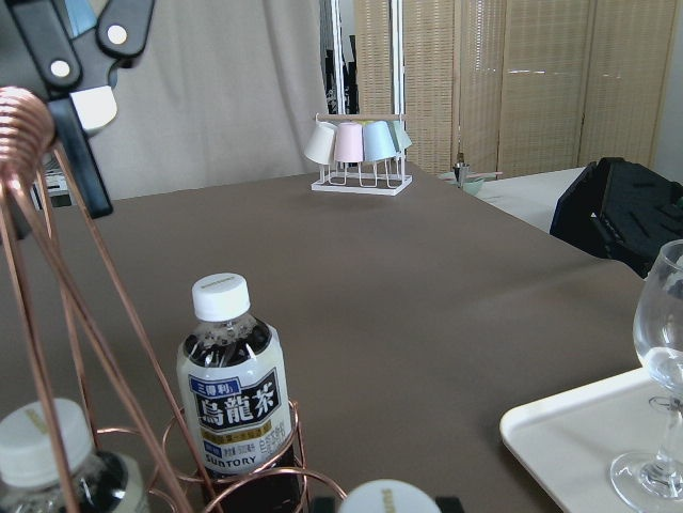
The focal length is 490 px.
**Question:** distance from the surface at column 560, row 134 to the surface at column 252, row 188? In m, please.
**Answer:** 1.58 m.

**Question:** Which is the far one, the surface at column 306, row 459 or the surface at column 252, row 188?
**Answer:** The surface at column 252, row 188.

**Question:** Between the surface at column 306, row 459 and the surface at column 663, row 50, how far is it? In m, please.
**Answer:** 2.51 m.

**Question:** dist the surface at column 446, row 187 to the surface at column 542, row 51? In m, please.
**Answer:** 1.29 m.

